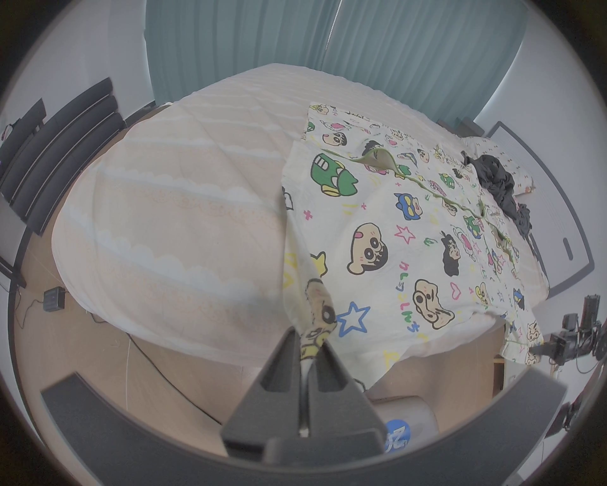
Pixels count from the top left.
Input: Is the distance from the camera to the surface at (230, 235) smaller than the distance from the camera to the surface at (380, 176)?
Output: yes
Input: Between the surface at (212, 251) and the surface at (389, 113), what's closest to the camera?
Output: the surface at (212, 251)
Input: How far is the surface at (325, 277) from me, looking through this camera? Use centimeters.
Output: 10.6 centimeters
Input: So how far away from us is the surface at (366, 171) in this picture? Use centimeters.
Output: 17.0 centimeters
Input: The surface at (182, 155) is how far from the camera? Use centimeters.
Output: 15.3 centimeters
